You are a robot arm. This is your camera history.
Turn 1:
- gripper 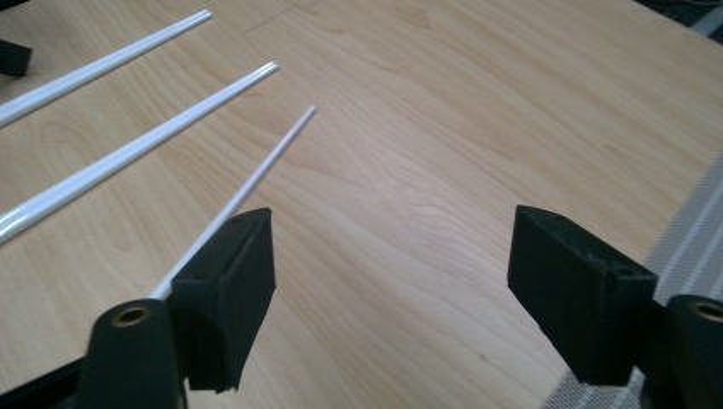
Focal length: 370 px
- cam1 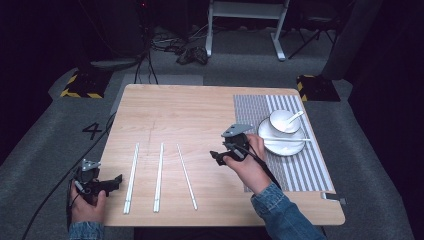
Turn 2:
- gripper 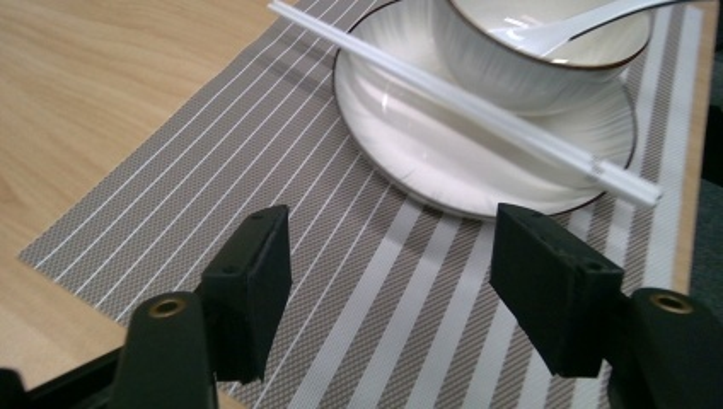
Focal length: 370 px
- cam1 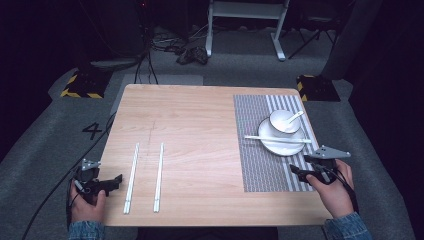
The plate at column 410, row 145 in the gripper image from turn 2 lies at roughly 22.6 centimeters from the camera.
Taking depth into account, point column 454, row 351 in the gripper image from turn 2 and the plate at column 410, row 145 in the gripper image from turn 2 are 11.8 centimeters apart.
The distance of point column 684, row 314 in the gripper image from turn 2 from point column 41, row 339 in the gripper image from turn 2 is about 22.7 centimeters.
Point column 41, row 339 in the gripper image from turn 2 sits 16.5 centimeters from the camera.
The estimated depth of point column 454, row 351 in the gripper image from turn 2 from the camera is 17.7 centimeters.
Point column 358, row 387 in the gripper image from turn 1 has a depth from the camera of 18.7 centimeters.
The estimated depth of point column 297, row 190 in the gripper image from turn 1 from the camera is 24.1 centimeters.
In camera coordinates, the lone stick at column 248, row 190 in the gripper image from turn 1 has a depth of 23.8 centimeters.
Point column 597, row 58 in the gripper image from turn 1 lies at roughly 31.3 centimeters from the camera.
